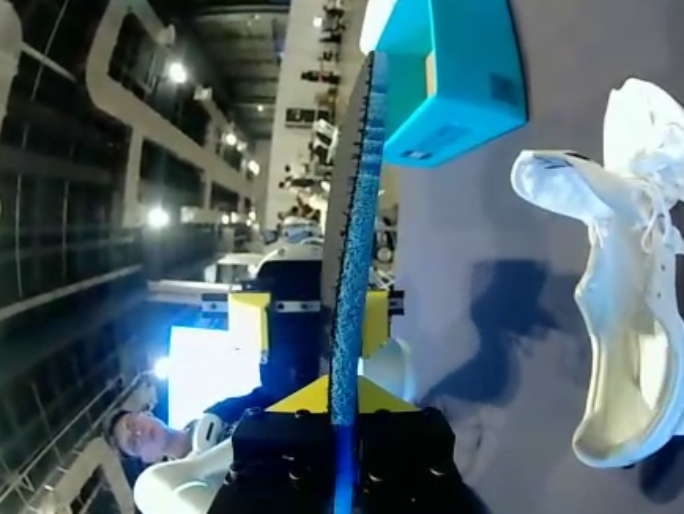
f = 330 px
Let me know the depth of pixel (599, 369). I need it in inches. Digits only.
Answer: 6.8
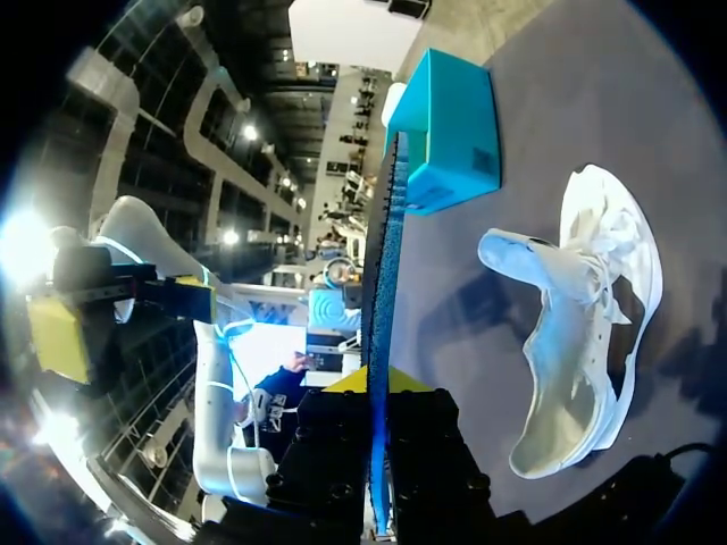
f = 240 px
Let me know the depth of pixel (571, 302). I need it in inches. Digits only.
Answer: 5.5
